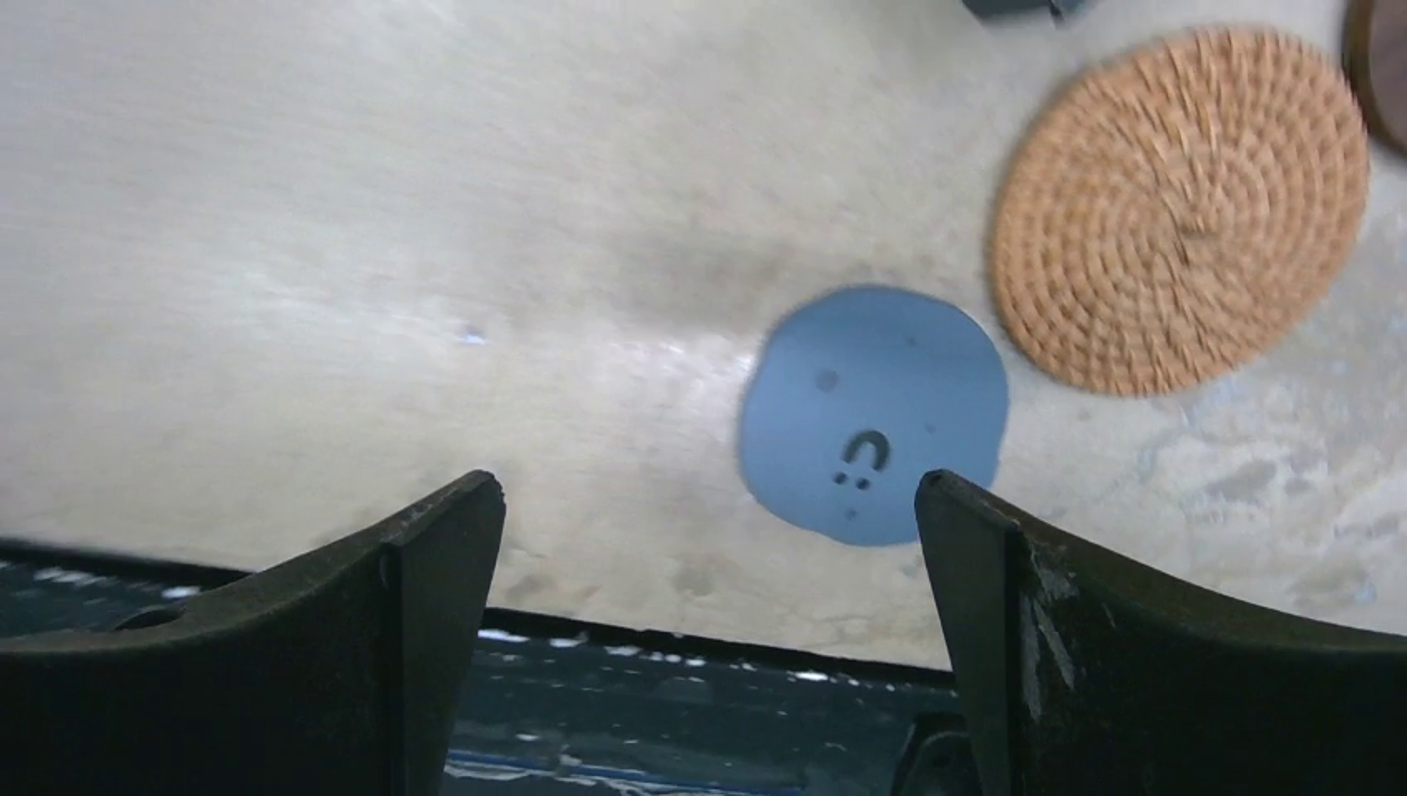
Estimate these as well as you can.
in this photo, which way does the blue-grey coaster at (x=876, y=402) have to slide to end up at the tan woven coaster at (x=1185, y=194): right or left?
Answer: right
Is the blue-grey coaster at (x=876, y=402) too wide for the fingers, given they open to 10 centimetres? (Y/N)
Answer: N
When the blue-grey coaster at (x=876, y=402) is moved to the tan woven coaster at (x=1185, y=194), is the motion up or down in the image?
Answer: up
